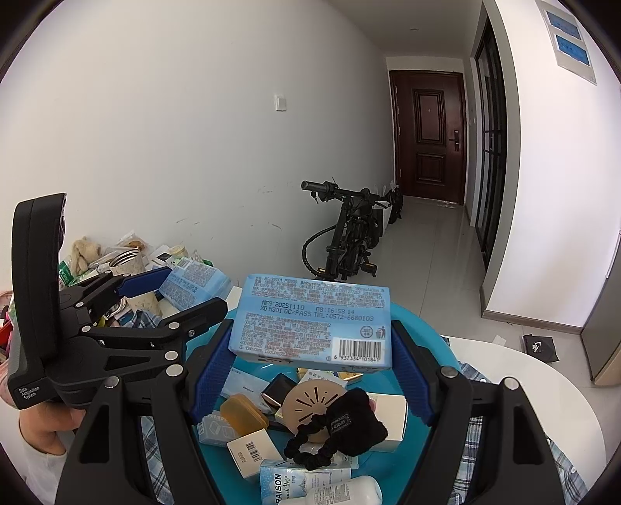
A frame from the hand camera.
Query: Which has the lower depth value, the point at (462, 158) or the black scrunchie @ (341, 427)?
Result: black scrunchie @ (341, 427)
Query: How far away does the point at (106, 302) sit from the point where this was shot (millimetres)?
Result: 135
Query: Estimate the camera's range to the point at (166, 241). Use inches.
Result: 29.1
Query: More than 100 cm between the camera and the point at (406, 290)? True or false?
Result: True.
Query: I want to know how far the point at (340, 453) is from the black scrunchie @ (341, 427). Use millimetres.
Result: 52
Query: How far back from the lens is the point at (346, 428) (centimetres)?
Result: 17.3
